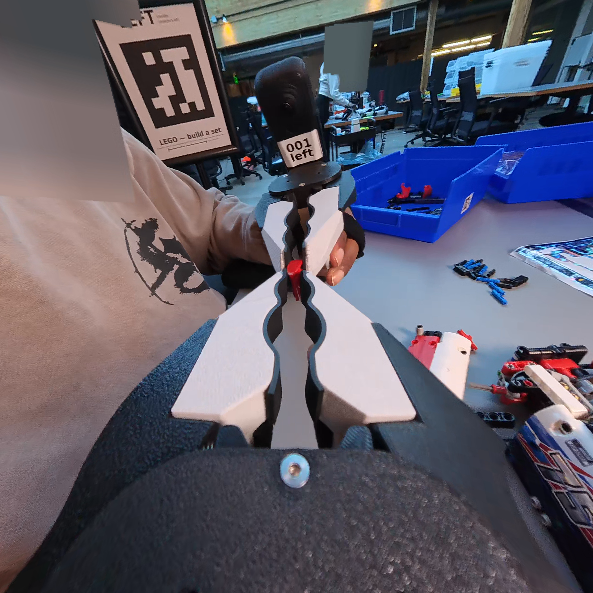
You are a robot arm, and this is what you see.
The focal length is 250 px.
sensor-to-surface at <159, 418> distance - 0.062 meters
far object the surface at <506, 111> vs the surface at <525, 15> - the surface at <525, 15>
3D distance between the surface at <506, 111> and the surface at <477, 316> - 3.996 meters
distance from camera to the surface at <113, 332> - 0.216 meters
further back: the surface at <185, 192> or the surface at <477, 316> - the surface at <185, 192>
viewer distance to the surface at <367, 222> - 0.483 meters
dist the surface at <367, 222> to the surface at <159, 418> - 0.487 meters
